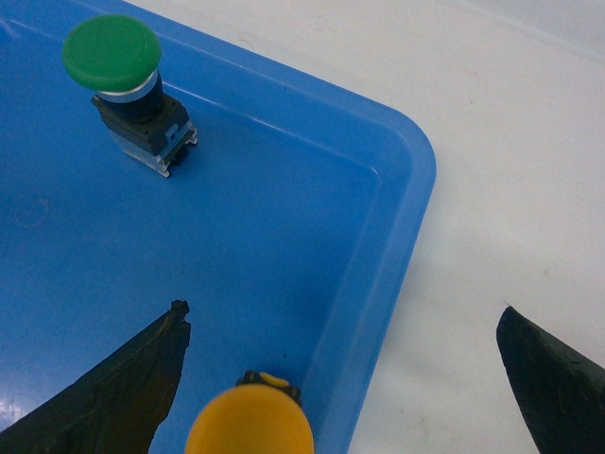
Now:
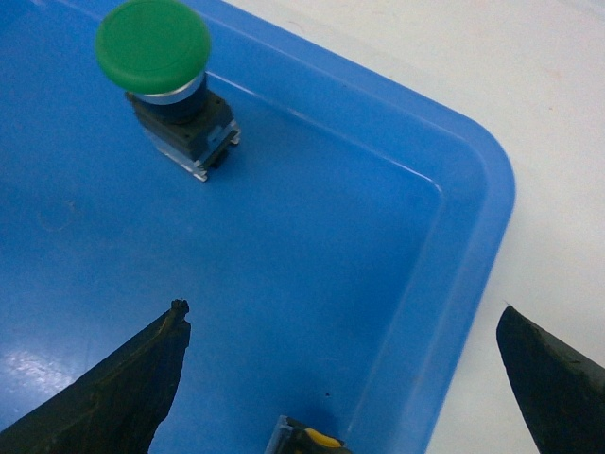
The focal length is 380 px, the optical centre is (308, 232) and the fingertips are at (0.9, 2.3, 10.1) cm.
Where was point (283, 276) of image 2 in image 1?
[242, 259]
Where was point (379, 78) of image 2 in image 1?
[315, 80]
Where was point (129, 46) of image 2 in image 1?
[91, 53]
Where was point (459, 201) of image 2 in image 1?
[392, 181]
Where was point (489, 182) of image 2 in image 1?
[414, 161]
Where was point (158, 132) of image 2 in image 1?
[122, 133]
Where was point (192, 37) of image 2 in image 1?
[144, 44]
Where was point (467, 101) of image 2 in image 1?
[398, 99]
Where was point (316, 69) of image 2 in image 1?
[260, 75]
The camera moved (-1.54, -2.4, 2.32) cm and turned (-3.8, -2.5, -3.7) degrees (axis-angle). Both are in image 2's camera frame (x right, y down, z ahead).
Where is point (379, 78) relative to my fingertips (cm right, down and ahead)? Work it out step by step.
Match in image 1: (315, 80)
Lens distortion: small
Corrected for the turn = (315, 80) rotated by (3.8, 2.5, 3.7) degrees = (343, 51)
Shift in x = 343 - 379 = -36 px
Pixels from centre = 343 - 308 = 35 px
Depth = (focal length * move right - pixels from centre * move ahead) / shift = (380 * (-1.54) - 35 * 2.32) / (-36) = (-585.2 - 81.2) / (-36) = -666.4 / (-36) = 18.5 cm
Right of the camera = (x - centre x) * depth / focal length = (379 - 308) * 18.5 / 380 = 3.5 cm
Down from the camera = (y - centre y) * depth / focal length = (78 - 232) * 18.5 / 380 = -7.5 cm
Offset = (right, down, depth) - fingertips = (3.5, -7.5, 18.5) - (0.9, 2.3, 10.1) = (2.6, -9.8, 8.4) cm
Is that point where the fingertips would close? no
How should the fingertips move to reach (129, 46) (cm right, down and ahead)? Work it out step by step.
Match in image 1: (91, 53)
Lens distortion: small
Corrected for the turn = (91, 53) rotated by (3.8, 2.5, 3.7) degrees = (118, 12)
Shift in y = 12 - 46 = -34 px
Pixels from centre = 12 - 232 = -220 px
Depth = (focal length * move down - pixels from centre * move ahead) / shift = (380 * (-2.4) - (-220) * 2.32) / (-34) = (-912 - (-510.4)) / (-34) = -401.6 / (-34) = 11.8 cm
Right of the camera = (x - centre x) * depth / focal length = (129 - 308) * 11.8 / 380 = -5.6 cm
Down from the camera = (y - centre y) * depth / focal length = (46 - 232) * 11.8 / 380 = -5.8 cm
Offset = (right, down, depth) - fingertips = (-5.6, -5.8, 11.8) - (0.9, 2.3, 10.1) = (-6.5, -8.1, 1.7) cm
Is that point where the fingertips would close? no
